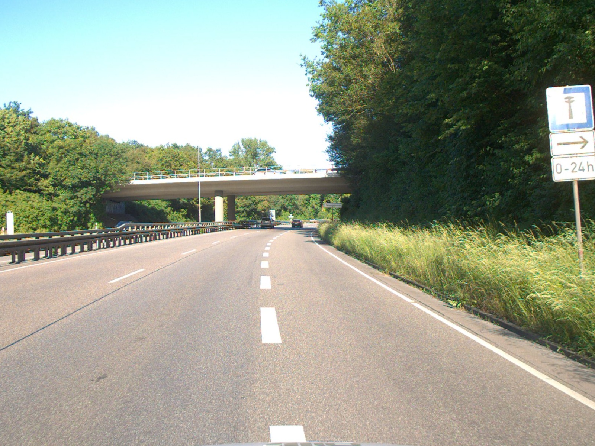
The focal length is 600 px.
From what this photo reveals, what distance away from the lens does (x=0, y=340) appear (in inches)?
287

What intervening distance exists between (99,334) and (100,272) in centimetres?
922

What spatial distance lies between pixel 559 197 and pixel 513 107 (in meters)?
4.71

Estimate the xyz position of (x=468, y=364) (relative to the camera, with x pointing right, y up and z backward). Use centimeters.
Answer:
(188, -148, -664)

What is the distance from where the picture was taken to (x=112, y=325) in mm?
8596

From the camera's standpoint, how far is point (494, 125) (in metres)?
20.6

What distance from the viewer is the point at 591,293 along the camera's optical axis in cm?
650

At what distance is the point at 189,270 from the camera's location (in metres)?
17.5

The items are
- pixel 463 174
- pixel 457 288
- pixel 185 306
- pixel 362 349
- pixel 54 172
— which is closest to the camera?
pixel 362 349

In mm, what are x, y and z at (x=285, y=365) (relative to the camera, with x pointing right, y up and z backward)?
(-129, -1448, -6424)

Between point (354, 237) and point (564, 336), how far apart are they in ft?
61.3

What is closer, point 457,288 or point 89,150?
point 457,288

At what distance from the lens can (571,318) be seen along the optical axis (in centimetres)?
739

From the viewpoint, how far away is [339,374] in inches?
241

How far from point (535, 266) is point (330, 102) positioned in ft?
98.5

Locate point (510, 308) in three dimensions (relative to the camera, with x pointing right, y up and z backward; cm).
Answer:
(330, -127, -943)

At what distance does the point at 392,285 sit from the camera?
14405 mm

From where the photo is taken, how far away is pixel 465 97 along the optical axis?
20.4m

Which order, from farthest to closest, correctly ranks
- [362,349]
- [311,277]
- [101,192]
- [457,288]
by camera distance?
[101,192], [311,277], [457,288], [362,349]

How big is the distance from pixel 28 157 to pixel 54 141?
746 cm

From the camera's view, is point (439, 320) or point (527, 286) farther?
point (439, 320)

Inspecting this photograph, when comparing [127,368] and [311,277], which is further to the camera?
[311,277]

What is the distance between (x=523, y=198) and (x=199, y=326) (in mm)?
12143
